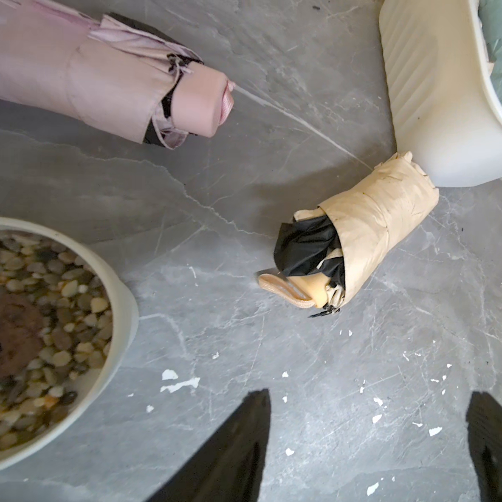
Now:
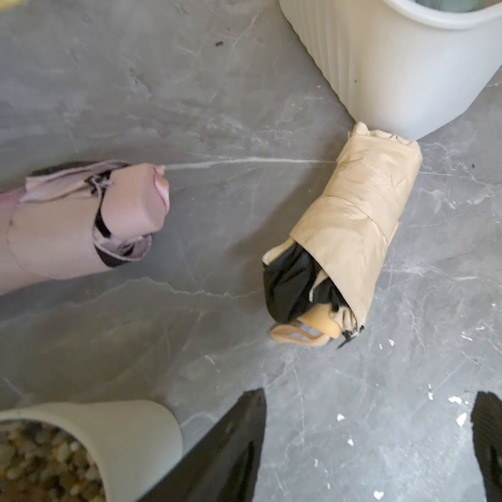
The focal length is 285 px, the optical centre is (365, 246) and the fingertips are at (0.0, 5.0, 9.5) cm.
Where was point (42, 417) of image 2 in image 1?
[73, 247]
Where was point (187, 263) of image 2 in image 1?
[208, 176]
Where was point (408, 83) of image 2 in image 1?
[461, 149]
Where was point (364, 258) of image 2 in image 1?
[371, 257]
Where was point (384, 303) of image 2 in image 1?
[358, 299]
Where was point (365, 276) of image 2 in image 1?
[365, 271]
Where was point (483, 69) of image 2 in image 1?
out of view
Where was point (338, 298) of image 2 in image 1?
[340, 277]
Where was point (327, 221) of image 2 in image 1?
[358, 213]
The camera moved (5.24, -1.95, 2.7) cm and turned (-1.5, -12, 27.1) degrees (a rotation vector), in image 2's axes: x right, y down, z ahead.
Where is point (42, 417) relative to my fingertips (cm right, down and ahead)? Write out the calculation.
Same point in image 1: (73, 247)
Lens distortion: small
Corrected for the turn = (73, 247) rotated by (1.5, 12, -27.1) degrees = (199, 339)
Disparity in x = 199 − 42 = 157 px
Pixels from centre = 199 − 365 = -166 px
Depth = (focal length × move right − pixels from centre × move ahead) ÷ disparity = (285 × 5.24 − (-166) × 2.7) ÷ 157 = (1493.4 − (-448.2)) ÷ 157 = 1941.6 ÷ 157 = 12.4 cm
Right of the camera ≈ -14.1 cm
Down from the camera ≈ 7.0 cm
From the fingertips = (right, down, depth) − fingertips = (-14.1, 7.0, 12.4) − (0.0, 5.0, 9.5) = (-14.1, 2.0, 2.9) cm
Would the fingertips close on that exact spot? no
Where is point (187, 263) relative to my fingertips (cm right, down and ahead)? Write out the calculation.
Same point in image 1: (208, 176)
Lens distortion: small
Corrected for the turn = (208, 176) rotated by (1.5, 12, -27.1) degrees = (262, 234)
Disparity in x = 262 − 187 = 75 px
Pixels from centre = 262 − 365 = -103 px
Depth = (focal length × move right − pixels from centre × move ahead) ÷ disparity = (285 × 5.24 − (-103) × 2.7) ÷ 75 = (1493.4 − (-278.1)) ÷ 75 = 1771.5 ÷ 75 = 23.6 cm
Right of the camera = (x − centre x) × depth ÷ focal length = (187 − 365) × 23.6 ÷ 285 = -14.7 cm
Down from the camera = (y − centre y) × depth ÷ focal length = (263 − 246) × 23.6 ÷ 285 = 1.4 cm
From the fingertips = (right, down, depth) − fingertips = (-14.7, 1.4, 23.6) − (0.0, 5.0, 9.5) = (-14.7, -3.6, 14.1) cm
Would the fingertips close on that exact spot? no
